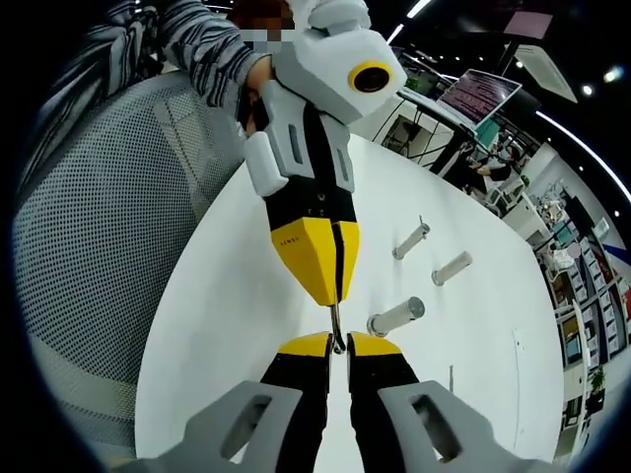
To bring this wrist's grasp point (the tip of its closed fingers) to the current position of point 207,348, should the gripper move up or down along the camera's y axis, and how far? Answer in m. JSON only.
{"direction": "down", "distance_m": 0.029}

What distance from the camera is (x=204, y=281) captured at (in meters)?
0.170

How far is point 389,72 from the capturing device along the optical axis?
91 millimetres

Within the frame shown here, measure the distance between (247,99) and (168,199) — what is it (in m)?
0.149

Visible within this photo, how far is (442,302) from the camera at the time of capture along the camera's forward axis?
256 millimetres

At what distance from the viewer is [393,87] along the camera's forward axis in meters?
0.104

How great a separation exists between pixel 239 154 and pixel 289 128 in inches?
8.88

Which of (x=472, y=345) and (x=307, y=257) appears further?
(x=472, y=345)

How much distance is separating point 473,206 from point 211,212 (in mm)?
675

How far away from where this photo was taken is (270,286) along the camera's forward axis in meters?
0.193

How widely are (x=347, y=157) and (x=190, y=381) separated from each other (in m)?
0.221

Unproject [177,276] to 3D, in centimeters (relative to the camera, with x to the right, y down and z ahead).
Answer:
(-14.5, 3.4, 16.1)

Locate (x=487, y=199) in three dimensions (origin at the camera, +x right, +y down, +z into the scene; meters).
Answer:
(1.798, -0.468, 1.827)

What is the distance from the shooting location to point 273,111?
0.299 ft

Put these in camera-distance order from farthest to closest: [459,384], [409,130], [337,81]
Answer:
[409,130] > [459,384] > [337,81]

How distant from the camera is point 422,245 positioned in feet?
1.019

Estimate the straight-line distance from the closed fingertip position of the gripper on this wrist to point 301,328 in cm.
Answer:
6.3

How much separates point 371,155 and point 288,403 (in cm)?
47.4

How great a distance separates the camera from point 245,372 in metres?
0.137

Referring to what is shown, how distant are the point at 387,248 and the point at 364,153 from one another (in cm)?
26.0

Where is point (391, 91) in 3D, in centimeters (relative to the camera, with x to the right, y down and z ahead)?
(4.2, -10.0, 10.8)

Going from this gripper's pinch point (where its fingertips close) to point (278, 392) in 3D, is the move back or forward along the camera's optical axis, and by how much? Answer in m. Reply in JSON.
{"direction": "back", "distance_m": 0.075}

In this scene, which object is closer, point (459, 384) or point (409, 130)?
point (459, 384)

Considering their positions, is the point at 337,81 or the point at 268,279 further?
the point at 268,279

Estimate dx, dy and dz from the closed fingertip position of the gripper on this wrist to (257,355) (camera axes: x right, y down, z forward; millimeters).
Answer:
(-64, 35, 25)

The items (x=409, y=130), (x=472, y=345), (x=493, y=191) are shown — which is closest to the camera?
(x=472, y=345)

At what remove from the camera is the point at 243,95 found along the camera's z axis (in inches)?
4.74
